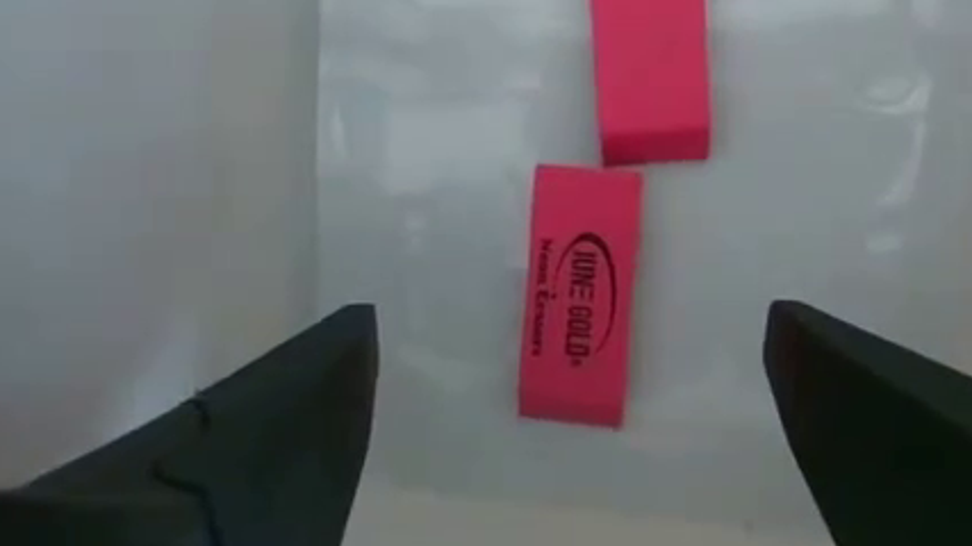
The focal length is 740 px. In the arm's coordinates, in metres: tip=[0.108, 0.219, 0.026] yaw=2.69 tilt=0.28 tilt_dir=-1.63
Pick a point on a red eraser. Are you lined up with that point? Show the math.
Red eraser: pixel (586, 201)
Where the gripper would land: (580, 296)
Gap right in the picture ≈ 0.001 m
Gap up in the picture ≈ 0.018 m
Picture right, in the arm's axes = (cos(yaw), sin(yaw)) = (cos(2.69), sin(2.69)) = (-0.900, 0.436)
Picture up, in the arm's axes = (-sin(yaw), cos(yaw)) = (-0.436, -0.900)
Move = gap right × picture right + gap up × picture up = 0.001 × (-0.900, 0.436) + 0.018 × (-0.436, -0.900) = (-0.009, -0.016) m
Target = tip + move = (0.108, 0.219) + (-0.009, -0.016) = (0.099, 0.203) m
Length of the move = √((-0.009)² + (-0.016)²) = 0.018 m
Lined up (within 0.02 m)? 0.018 < 0.02, so yes
